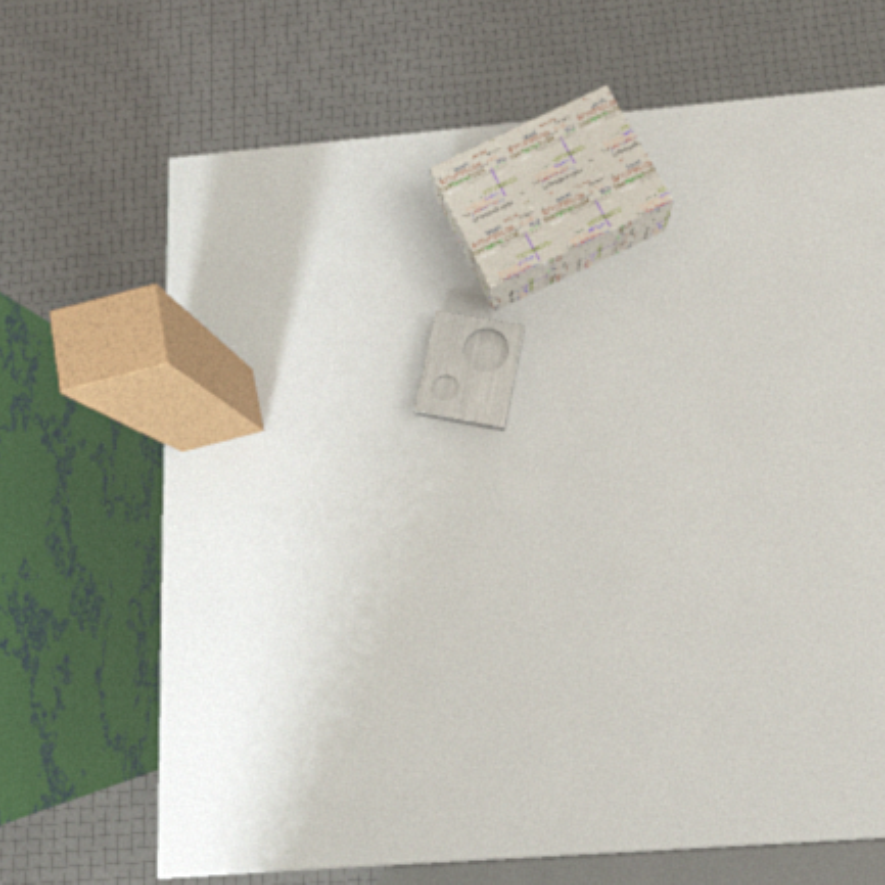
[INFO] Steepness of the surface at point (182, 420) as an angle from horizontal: 90 degrees
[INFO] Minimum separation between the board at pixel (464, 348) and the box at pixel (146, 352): 4 inches
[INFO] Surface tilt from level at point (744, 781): 0 degrees
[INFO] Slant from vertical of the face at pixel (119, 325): 90 degrees
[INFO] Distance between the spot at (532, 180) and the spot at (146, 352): 11 inches
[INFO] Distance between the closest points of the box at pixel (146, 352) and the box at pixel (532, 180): 7 inches
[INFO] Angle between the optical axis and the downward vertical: 13 degrees
